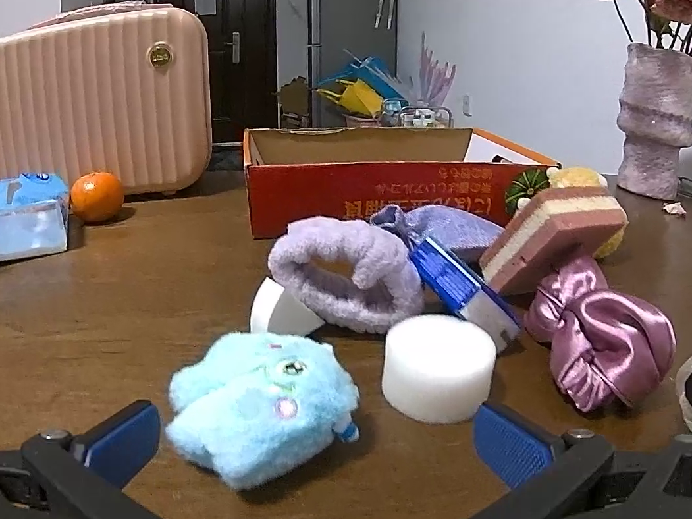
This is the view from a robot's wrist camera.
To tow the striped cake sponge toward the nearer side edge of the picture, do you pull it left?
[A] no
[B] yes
[A] no
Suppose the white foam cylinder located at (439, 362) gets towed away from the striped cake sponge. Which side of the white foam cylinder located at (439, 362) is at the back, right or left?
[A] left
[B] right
[B] right
